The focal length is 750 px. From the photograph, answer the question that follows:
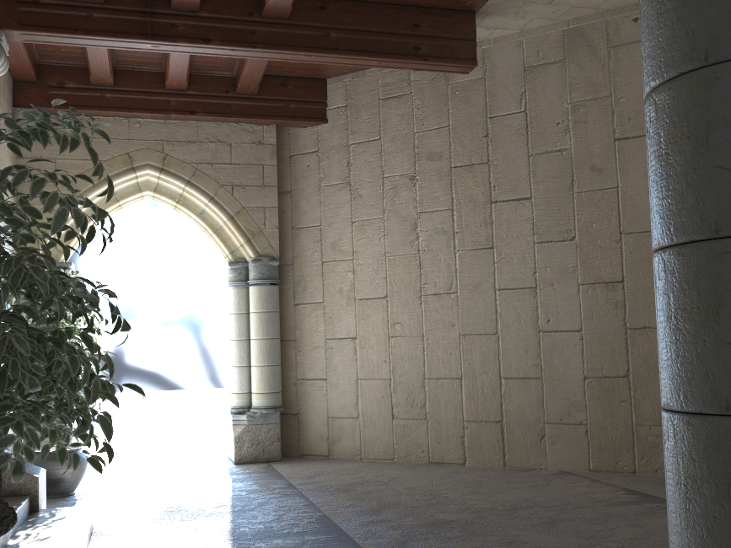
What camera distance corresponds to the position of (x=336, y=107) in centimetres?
661

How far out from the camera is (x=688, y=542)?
101 centimetres

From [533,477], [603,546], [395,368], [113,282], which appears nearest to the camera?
[603,546]

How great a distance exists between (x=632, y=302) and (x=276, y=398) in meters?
2.99

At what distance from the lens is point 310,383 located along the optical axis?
6.53 meters

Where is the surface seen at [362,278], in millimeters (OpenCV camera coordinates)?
(-30, 41, 6367)

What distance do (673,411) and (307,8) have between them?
4.60 metres

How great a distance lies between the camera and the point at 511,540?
351cm

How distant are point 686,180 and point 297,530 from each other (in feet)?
10.6

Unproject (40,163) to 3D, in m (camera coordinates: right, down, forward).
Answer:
(-2.64, -0.89, 6.06)

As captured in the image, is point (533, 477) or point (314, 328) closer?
point (533, 477)

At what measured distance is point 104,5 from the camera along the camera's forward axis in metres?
4.74

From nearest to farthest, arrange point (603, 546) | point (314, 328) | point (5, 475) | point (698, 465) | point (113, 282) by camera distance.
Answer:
point (698, 465), point (603, 546), point (5, 475), point (314, 328), point (113, 282)

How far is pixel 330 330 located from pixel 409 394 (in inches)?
36.0

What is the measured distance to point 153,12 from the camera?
15.8 feet

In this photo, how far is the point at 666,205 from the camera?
3.50 ft

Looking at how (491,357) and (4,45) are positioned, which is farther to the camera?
(491,357)

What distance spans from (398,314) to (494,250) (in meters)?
0.96

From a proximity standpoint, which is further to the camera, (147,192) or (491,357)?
(147,192)

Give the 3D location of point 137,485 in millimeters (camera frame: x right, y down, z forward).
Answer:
(-1657, 1536, 5339)

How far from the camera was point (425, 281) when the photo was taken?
20.0 ft

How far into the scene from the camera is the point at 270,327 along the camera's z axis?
641 cm

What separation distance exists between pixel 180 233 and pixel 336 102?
257 cm
